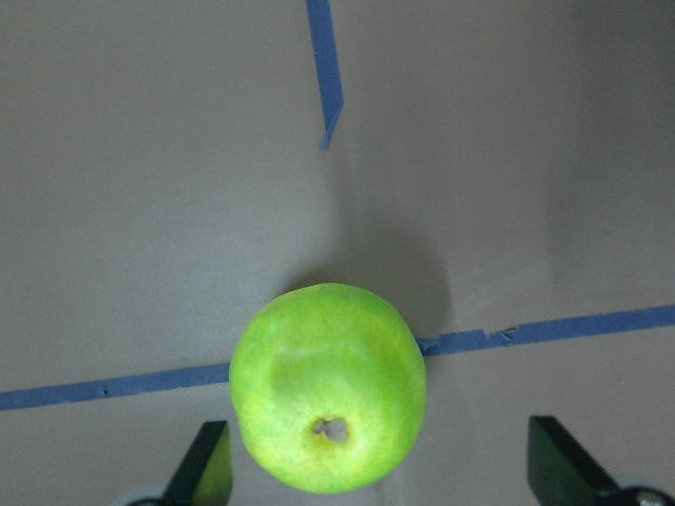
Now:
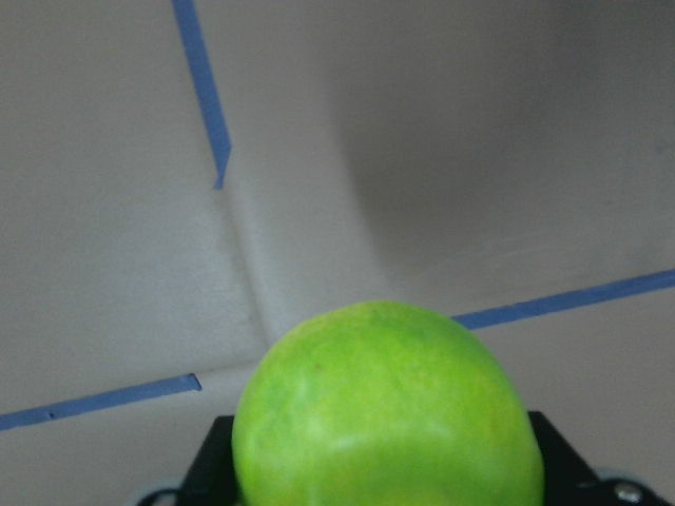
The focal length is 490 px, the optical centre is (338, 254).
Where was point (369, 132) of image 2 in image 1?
[495, 96]
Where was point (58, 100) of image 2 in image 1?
[168, 43]
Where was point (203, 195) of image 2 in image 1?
[305, 154]
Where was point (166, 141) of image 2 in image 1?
[273, 93]
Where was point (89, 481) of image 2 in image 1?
[134, 474]
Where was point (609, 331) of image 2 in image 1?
out of view
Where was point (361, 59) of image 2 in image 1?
[494, 17]
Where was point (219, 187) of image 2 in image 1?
[326, 145]
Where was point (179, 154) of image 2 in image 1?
[286, 108]
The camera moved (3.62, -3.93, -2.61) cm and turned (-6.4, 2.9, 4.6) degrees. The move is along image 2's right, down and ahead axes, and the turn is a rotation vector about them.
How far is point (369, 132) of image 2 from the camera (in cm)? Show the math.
Match in image 1: (495, 96)
Lens distortion: small
Without the rotation = (495, 96) rotated by (6.4, -2.9, -4.6) degrees = (459, 24)
Shift in y = 24 − 132 = -108 px
Pixels from centre = 24 − 254 = -230 px
Depth = (focal length × move down − pixels from centre × move ahead) / shift = (490 × (-3.93) − (-230) × (-2.61)) / (-108) = (-1925.7 − 600.3) / (-108) = -2526 / (-108) = 23.4 cm
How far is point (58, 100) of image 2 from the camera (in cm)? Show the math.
Match in image 1: (168, 43)
Lens distortion: small
Without the rotation = (168, 43) rotated by (6.4, -2.9, -4.6) degrees = (109, -14)
Shift in y = -14 − 100 = -114 px
Pixels from centre = -14 − 254 = -268 px
Depth = (focal length × move down − pixels from centre × move ahead) / shift = (490 × (-3.93) − (-268) × (-2.61)) / (-114) = (-1925.7 − 699.48) / (-114) = -2625.18 / (-114) = 23.0 cm
